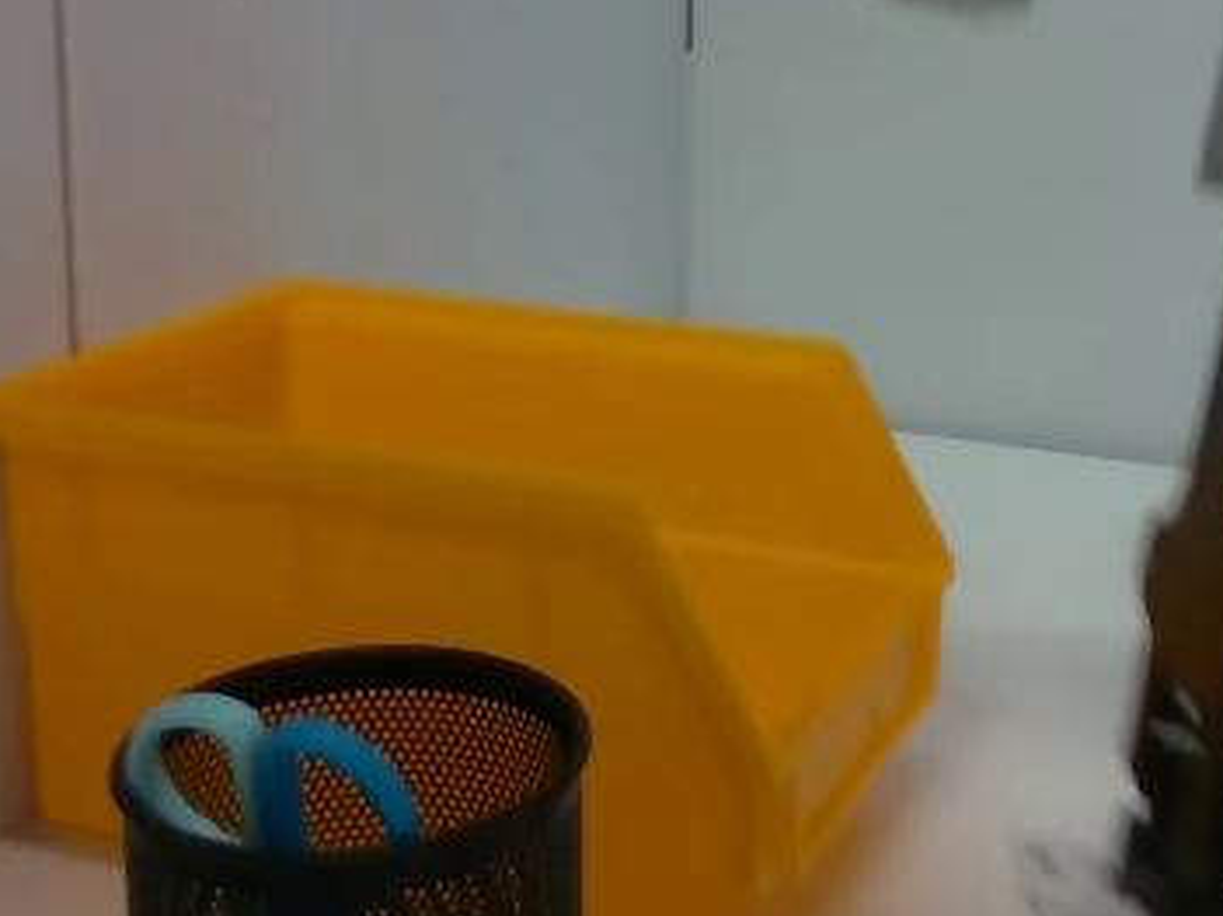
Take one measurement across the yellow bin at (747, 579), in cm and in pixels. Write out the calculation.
Actual span ≈ 23.8 cm
Opposite edges: (15, 567), (937, 667)
Apparent span = √((937 − 15)² + (667 − 567)²) = 927 px
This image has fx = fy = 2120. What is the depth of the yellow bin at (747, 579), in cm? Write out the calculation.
Distance = focal length × actual span / apparent span = 2120 × 23.8 / 927 = 54.4 cm
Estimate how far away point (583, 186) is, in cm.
84.8
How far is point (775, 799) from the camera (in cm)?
47.1
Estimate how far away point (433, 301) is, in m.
0.627
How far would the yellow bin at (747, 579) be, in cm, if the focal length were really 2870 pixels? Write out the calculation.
Distance = focal length × actual span / apparent span = 2870 × 23.8 / 927 = 73.7 cm
